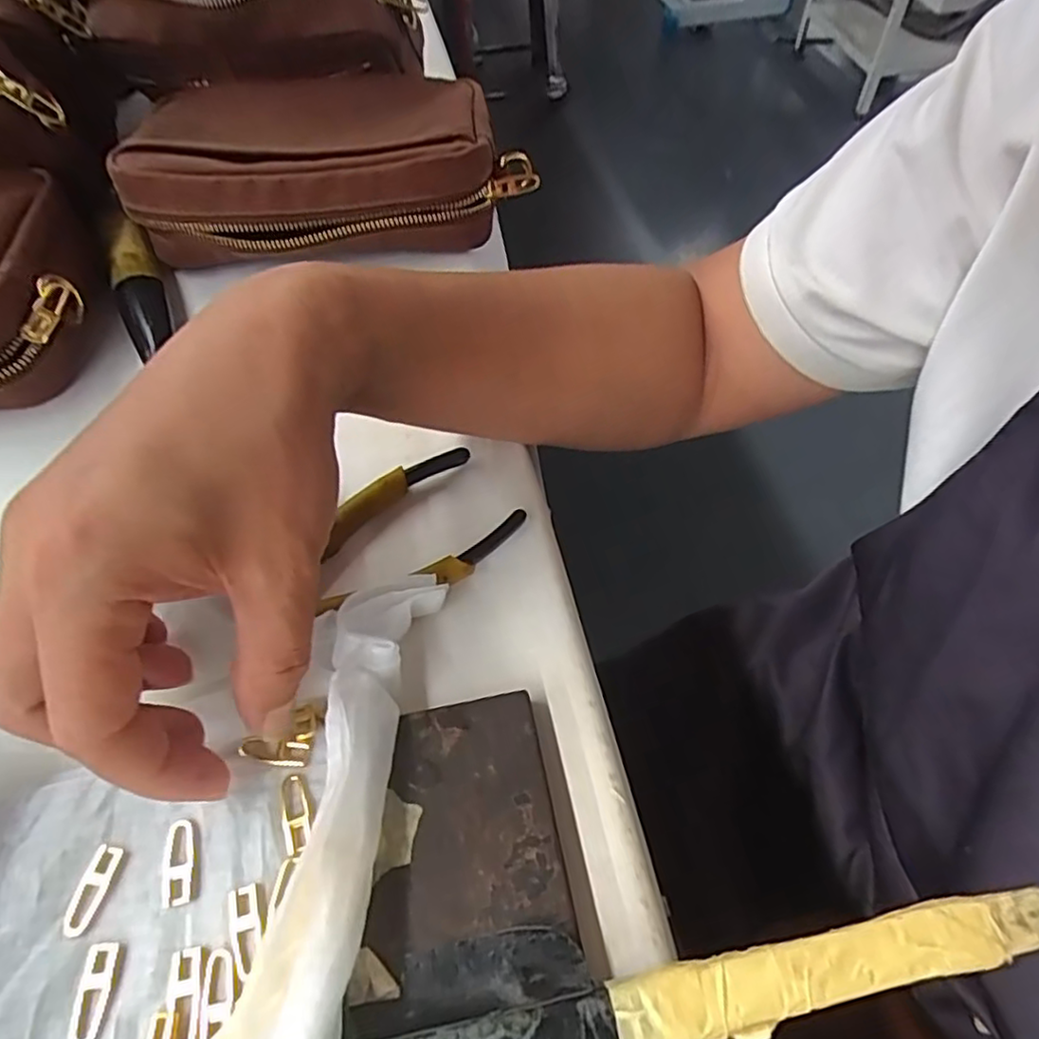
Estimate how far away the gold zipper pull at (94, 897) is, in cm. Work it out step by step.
Edge pixels: (117, 846), (67, 938)
True size ≈ 3.0 cm
Size in the image = √((117 − 67)² + (938 − 846)²) = 105 px
Focal length ≈ 660 px
Distance from the camera = focal length × true size / size in the image = 660 × 3.0 / 105 = 18.9 cm
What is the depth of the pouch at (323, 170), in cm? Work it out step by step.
Edge pixels: (111, 181), (527, 156)
True size ≈ 23.9 cm
Size in the image = √((527 − 111)² + (181 − 156)²) = 417 px
Distance from the camera = focal length × true size / size in the image = 660 × 23.9 / 417 = 37.8 cm
